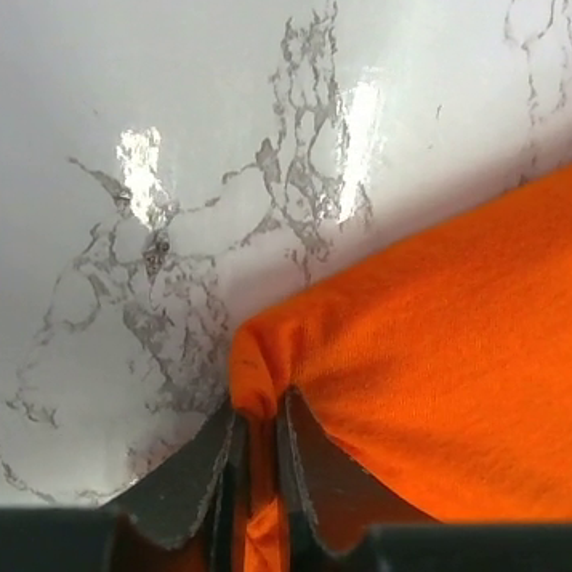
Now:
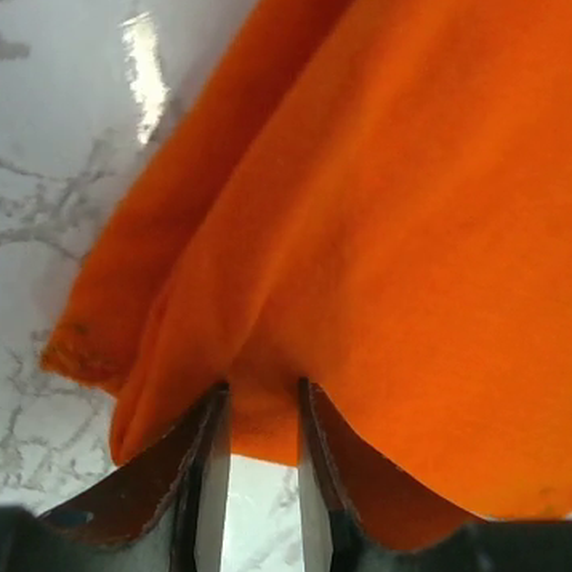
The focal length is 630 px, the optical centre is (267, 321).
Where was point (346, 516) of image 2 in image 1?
on the gripper
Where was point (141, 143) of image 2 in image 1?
hidden
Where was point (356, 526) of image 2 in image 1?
on the gripper
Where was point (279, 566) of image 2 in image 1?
out of view
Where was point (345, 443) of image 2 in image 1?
on the gripper
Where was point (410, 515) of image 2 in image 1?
on the gripper
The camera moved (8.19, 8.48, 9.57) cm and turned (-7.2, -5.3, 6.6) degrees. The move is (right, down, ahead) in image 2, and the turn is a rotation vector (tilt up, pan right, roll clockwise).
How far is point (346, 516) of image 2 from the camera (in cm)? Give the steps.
Match in image 1: it moves with the camera, so can't triangulate
Depth by eye ≈ 7.8 cm
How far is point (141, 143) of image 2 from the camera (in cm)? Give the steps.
Match in image 1: hidden, so can't triangulate
Depth by eye ≈ 12.0 cm
